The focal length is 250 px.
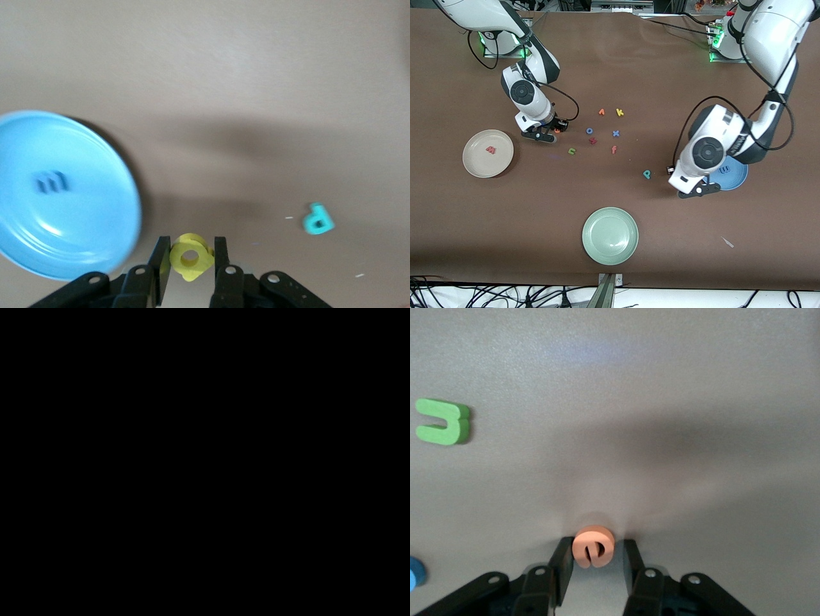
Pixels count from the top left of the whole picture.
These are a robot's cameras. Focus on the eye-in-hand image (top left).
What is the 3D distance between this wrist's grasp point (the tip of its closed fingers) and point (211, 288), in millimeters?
173

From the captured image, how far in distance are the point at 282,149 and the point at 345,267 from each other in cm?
15.8

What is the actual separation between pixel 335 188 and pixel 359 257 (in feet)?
0.287

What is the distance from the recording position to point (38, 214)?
29.6 cm

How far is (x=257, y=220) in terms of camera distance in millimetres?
275

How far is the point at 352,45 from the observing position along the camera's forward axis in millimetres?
222

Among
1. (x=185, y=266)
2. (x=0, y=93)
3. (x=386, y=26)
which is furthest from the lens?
(x=0, y=93)

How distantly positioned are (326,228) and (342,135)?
0.325ft

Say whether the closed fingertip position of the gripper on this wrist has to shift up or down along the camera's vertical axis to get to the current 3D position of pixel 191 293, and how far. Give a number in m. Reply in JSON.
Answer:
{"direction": "down", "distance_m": 0.109}

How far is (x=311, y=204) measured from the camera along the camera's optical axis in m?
0.264

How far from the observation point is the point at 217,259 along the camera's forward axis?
0.427 ft

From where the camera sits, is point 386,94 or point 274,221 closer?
point 386,94

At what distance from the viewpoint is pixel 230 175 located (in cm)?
26.6

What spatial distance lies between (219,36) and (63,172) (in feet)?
0.732

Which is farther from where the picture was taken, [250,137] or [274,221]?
[274,221]

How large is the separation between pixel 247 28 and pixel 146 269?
21.5 cm

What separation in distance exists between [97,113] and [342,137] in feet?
0.830

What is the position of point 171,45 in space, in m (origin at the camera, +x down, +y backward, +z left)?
(-0.107, -0.239, 0.034)

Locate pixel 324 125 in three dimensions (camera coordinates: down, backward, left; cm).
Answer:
(-3.0, -24.3, -11.5)

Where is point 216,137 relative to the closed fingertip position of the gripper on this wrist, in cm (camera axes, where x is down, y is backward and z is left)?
(-8.3, -9.3, -2.0)

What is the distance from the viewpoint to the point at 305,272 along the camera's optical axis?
0.285m

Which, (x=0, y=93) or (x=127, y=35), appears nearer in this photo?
(x=127, y=35)

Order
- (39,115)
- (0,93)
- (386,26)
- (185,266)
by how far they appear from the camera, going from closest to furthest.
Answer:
(185,266), (386,26), (39,115), (0,93)

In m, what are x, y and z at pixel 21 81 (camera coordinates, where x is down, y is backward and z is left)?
(-0.081, -0.265, 0.200)

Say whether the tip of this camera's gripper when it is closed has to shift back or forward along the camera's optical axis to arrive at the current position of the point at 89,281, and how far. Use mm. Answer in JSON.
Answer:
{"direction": "back", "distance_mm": 58}

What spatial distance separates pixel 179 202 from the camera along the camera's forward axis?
0.280m

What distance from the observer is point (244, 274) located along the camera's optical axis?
12.1 cm
